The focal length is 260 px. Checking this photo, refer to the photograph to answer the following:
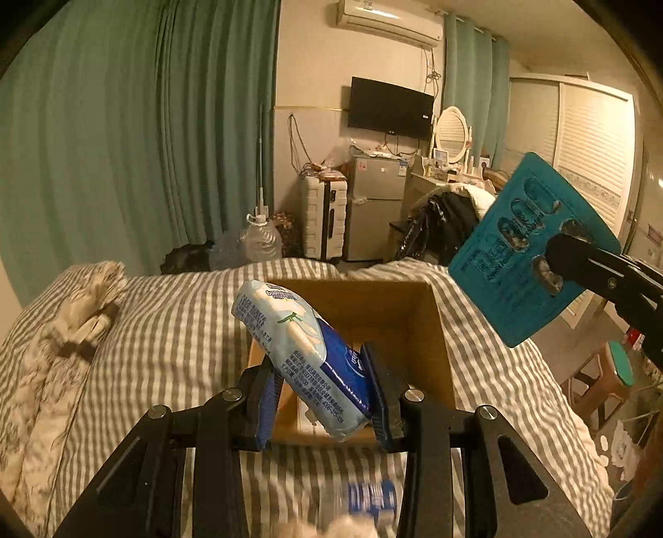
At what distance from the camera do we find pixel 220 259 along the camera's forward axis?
5.329 ft

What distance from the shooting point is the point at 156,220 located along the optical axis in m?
1.615

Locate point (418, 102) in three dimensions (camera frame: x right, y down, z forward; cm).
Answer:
(79.2, -148.6, 159.7)

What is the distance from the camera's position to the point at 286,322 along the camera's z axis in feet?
0.319

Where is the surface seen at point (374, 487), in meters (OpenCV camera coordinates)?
(0.056, 0.217, 0.202)

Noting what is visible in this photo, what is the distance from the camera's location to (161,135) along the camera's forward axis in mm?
1436

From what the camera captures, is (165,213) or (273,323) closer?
(273,323)

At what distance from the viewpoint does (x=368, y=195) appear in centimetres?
168.9

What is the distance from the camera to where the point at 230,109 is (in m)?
1.531

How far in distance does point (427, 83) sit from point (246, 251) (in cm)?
204.5

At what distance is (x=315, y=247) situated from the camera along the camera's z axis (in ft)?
5.941

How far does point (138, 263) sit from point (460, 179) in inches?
95.29

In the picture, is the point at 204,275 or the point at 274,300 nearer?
the point at 274,300

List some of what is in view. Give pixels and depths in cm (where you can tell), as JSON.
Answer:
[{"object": "pale-blue tissue pack", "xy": [307, 356], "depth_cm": 9.2}, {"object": "teal blister card", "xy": [514, 265]}, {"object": "TV", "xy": [390, 109], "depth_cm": 162.1}, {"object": "cardboard box", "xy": [419, 327], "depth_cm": 33.4}]

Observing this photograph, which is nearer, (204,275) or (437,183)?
(204,275)

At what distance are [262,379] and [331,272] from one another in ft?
1.495

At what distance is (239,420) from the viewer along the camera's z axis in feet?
0.226

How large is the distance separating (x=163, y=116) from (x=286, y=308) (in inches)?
84.99
